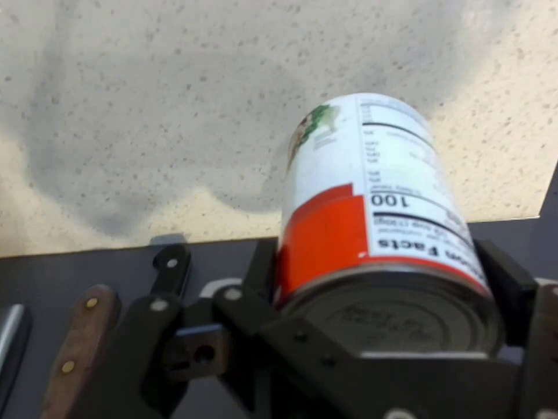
Need depth of the kitchen counter at 148,116 from the camera. (Unit: metres) 0.265
Please report the distance between the lens and the surface at 273,280. (Unit: metres) 0.142
Checking: how far is the surface at 428,345 from my camera right now in metres? 0.142
what is the distance from camera to the surface at 151,140 minus the distance to the surface at 193,335
(Unit: metres) 0.165
Which is the far one, the surface at 523,77 or the surface at 399,231? surface at 523,77
How far is the kitchen counter at 148,116 away from the surface at 193,335 in metres? 0.187
Is the surface at 33,315 out past 0.1 meters from the camera? Yes.
